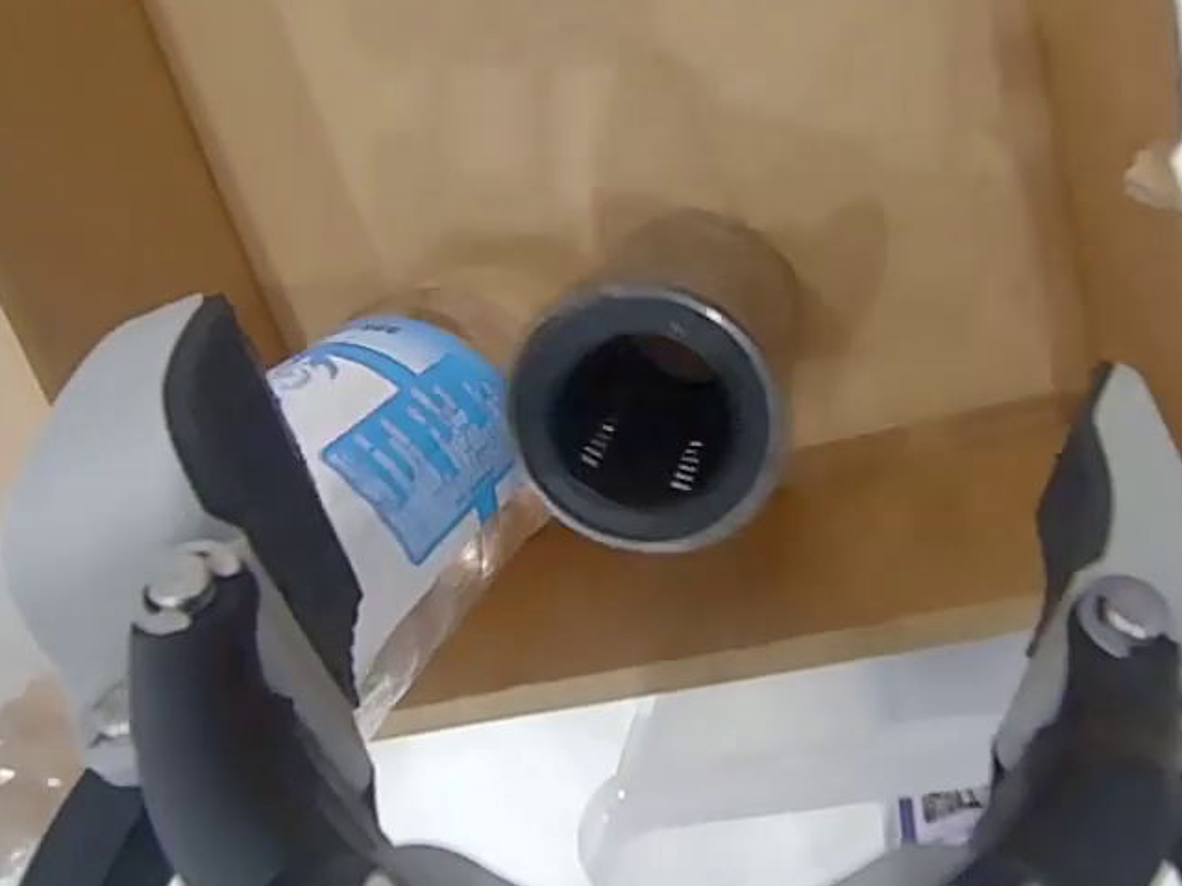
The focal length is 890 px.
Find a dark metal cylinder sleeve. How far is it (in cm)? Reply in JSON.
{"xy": [646, 385], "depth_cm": 17.6}
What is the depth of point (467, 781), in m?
0.279
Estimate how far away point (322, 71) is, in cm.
21.2
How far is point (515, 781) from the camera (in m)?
0.276
